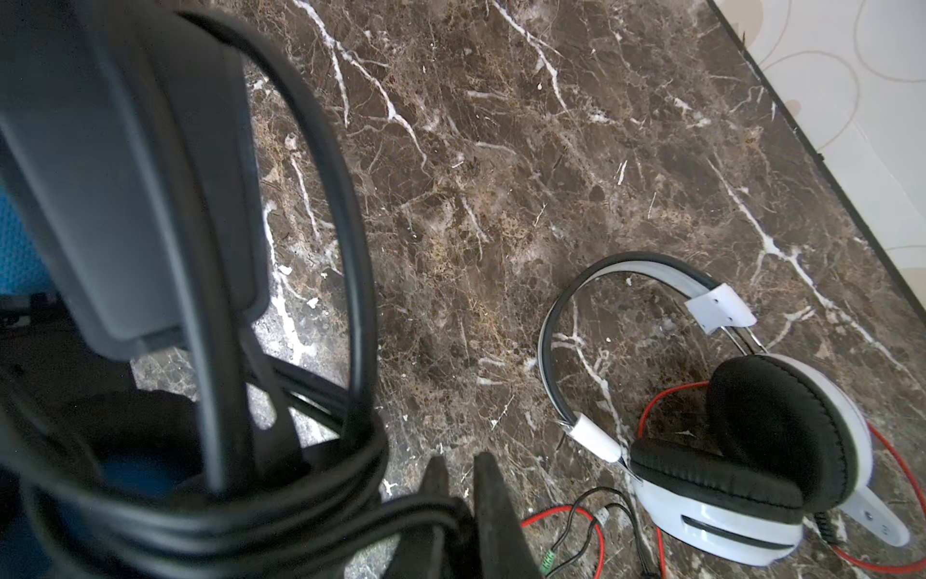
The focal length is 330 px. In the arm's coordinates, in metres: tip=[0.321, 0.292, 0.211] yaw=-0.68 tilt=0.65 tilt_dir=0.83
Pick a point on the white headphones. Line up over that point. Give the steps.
White headphones: pixel (731, 503)
Going straight down, the gripper lands at: (458, 470)
Gap right in the image ≈ 0.168 m
Gap up in the image ≈ -0.054 m
Image right, in the arm's axes = (cos(yaw), sin(yaw)) = (cos(-0.68), sin(-0.68)) = (0.778, -0.629)
Image up, in the arm's axes = (-sin(yaw), cos(yaw)) = (0.629, 0.778)
Move = gap right × image right + gap up × image up = 0.168 × (0.778, -0.629) + (-0.054) × (0.629, 0.778) = (0.097, -0.148) m
New position = tip + move = (0.321, 0.292) + (0.097, -0.148) = (0.418, 0.144) m
Length of the move = √(0.097² + (-0.148)²) = 0.177 m
Lined up before the move (within 0.02 m)? 0.177 ≥ 0.02, so no
